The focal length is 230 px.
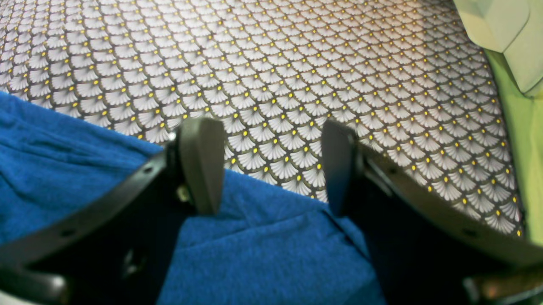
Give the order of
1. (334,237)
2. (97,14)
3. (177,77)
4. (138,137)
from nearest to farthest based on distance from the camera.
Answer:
(334,237) → (138,137) → (177,77) → (97,14)

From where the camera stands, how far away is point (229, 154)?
26.9 cm

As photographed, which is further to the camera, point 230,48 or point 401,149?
point 230,48

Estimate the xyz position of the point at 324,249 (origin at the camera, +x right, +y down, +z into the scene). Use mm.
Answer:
(50, 93, 223)

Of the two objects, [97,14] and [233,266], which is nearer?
[233,266]

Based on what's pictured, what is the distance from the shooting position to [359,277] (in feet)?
0.699

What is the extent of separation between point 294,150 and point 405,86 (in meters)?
0.214

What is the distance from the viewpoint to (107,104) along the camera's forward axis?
288 mm

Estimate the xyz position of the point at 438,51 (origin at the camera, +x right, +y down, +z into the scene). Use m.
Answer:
(0.287, -0.177, 0.400)

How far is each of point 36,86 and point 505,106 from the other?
2.128ft

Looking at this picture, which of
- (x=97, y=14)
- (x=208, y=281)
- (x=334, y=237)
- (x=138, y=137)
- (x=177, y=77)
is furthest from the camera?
(x=97, y=14)

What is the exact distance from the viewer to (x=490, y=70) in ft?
1.261

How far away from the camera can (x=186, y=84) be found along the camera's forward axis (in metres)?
0.314

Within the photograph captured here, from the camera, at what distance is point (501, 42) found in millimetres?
411

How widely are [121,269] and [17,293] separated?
22mm

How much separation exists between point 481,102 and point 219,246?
418 millimetres

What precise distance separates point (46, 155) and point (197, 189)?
0.262 m

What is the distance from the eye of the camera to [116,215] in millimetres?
61

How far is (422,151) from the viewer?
0.295m

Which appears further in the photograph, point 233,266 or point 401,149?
point 401,149

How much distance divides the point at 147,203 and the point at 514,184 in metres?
0.397

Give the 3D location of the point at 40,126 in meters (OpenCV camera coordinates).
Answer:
(-0.263, -0.030, 0.261)

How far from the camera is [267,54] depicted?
1.174ft
